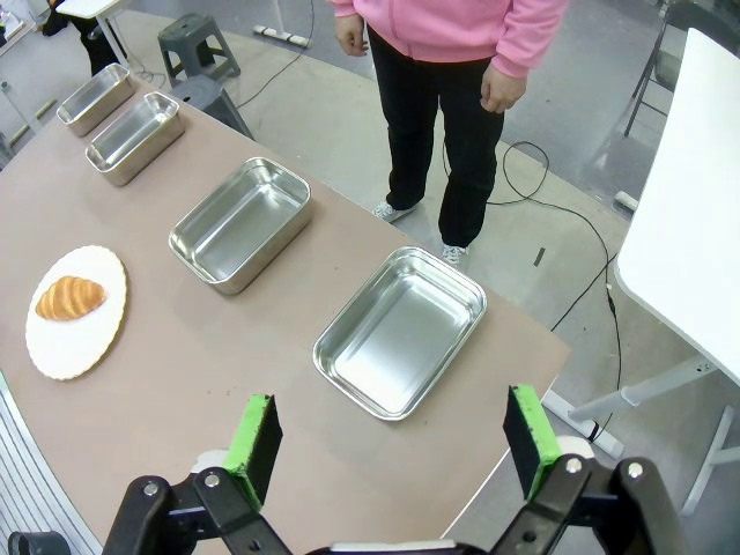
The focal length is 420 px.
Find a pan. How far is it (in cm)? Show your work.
Position in the image: (399, 328)
Edges: (354, 295), (447, 367)
Size in pixels = sqrt((447 - 354)^2 + (367 - 295)^2) = 118 px
Actual size ≈ 13.0 cm
Depth = focal length * actual size / size in pixels = 420 * 13.0 / 118 = 46.3 cm
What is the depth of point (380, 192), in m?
1.723
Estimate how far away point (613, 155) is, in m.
1.755
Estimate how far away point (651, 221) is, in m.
0.552
